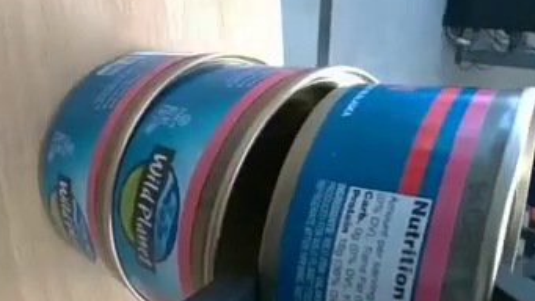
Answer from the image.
Shift the hand to face the top can near (402, 259): how much over and up or down? Answer: Right 0.4 cm; up 1.3 cm.
Tell me how far into the scene the top can near (402, 259) sits, measured from the camera. Answer: 9.1 cm.
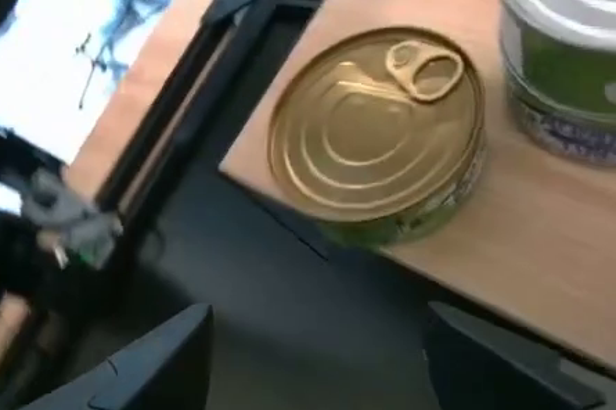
Shift the hand to face the silver-lidded green tin near (612, 78): how much over and up or down? Answer: Right 7.7 cm; up 5.6 cm.
Tell me how far into the scene the silver-lidded green tin near (612, 78) sits, measured from the camera. Answer: 11.8 cm.
